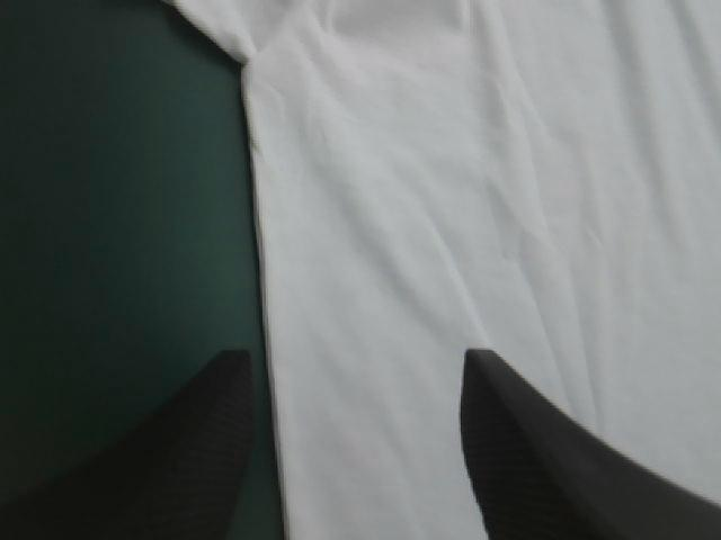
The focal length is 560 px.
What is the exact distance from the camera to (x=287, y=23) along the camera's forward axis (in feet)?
0.747

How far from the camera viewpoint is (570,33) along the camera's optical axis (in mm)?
287

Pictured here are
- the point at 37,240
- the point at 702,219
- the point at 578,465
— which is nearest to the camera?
the point at 578,465

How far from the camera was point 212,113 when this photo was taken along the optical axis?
21.5 cm

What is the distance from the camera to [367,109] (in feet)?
0.786

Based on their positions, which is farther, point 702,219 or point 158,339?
point 702,219

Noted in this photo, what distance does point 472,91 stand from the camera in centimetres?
25.9

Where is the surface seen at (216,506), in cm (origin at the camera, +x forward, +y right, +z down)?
(9.5, -2.4, 4.5)

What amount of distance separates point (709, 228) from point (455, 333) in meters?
0.156

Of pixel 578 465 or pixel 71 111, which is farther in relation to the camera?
pixel 71 111

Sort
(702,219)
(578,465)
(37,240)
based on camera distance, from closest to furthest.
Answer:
(578,465) < (37,240) < (702,219)

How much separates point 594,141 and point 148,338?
22.3cm

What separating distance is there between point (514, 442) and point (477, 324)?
0.500 ft

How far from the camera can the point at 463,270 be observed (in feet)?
0.792

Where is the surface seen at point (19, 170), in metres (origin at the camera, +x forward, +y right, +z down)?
(0.189, -0.113, -0.024)

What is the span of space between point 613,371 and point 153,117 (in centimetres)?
22.2

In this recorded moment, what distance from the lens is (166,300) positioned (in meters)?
0.197

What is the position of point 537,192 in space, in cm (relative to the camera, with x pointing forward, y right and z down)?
(26.0, 8.5, -2.3)

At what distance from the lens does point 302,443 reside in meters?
0.206

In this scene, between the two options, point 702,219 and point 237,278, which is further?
point 702,219

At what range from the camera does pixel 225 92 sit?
0.219 m

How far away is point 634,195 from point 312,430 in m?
0.193

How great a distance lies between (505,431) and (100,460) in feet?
0.200
